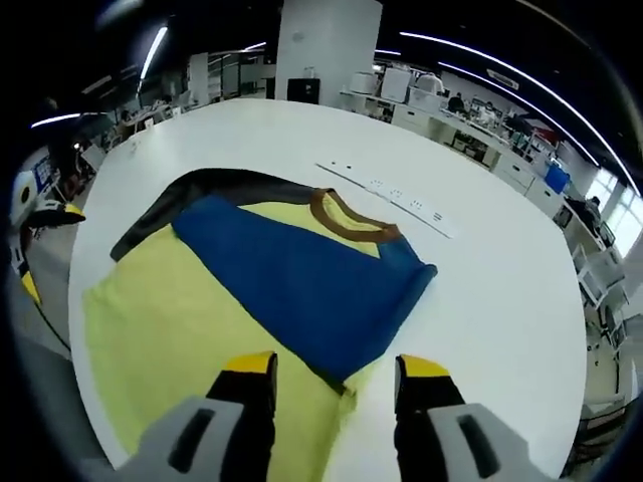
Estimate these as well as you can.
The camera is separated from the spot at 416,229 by 29.9 cm.
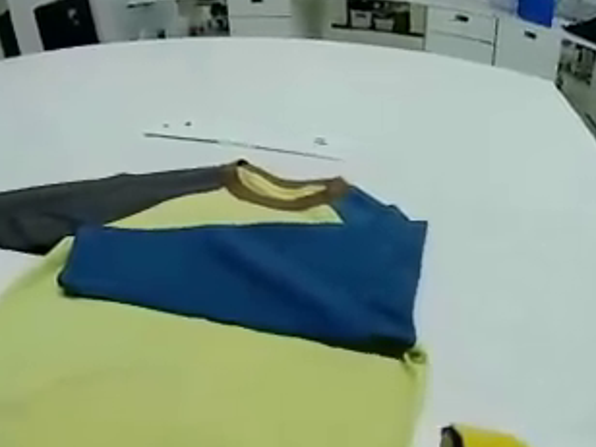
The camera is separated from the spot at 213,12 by 371.1 cm.
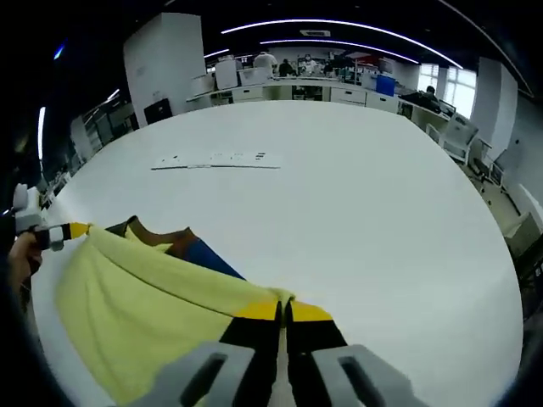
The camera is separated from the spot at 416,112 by 186.2 cm.
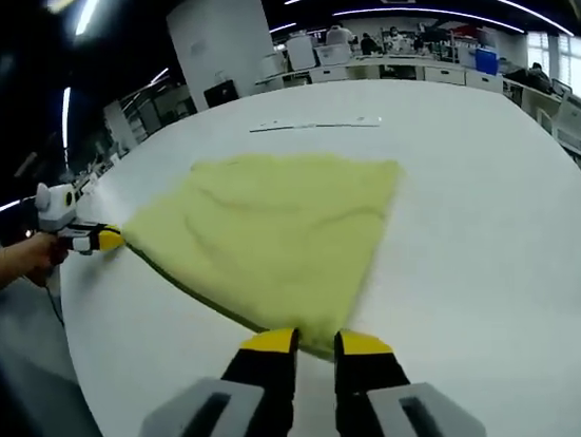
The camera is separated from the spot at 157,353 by 13.5 cm.
